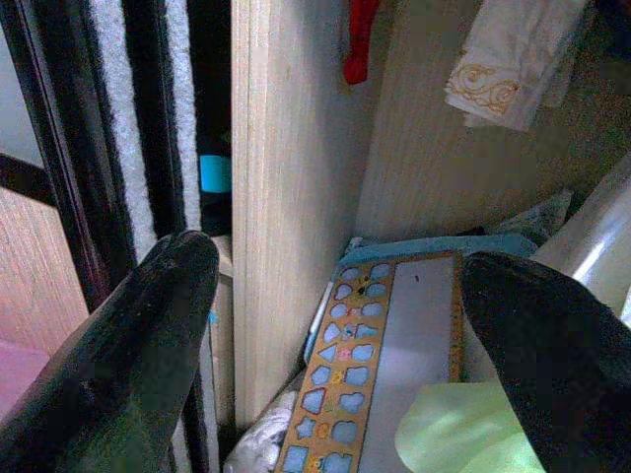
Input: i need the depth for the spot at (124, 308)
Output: The spot at (124, 308) sits about 2.6 inches away.
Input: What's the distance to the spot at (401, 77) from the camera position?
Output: That's 21.8 inches.
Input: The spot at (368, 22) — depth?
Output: It's 15.2 inches away.
